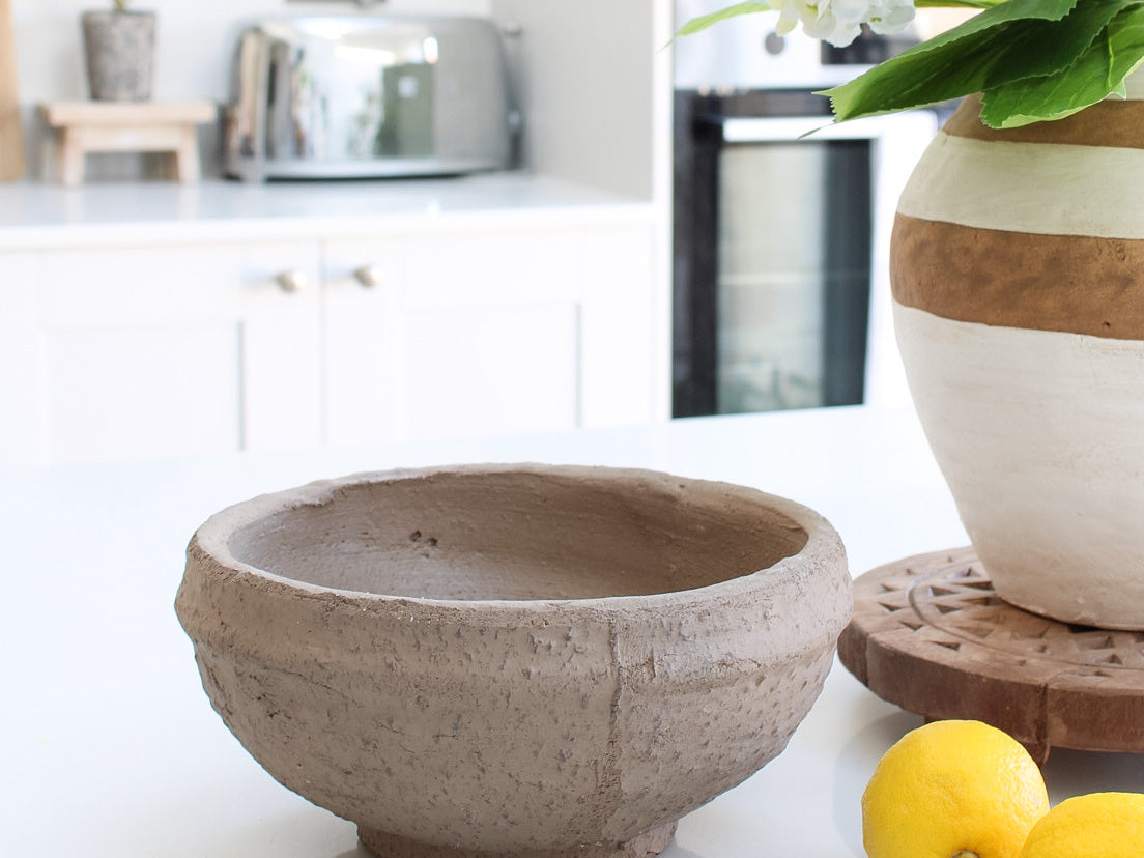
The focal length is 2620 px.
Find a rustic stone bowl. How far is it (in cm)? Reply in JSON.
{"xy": [515, 656], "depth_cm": 101.8}
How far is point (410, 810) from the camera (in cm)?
104.5
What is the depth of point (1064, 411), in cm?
116.7
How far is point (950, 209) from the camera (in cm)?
118.6
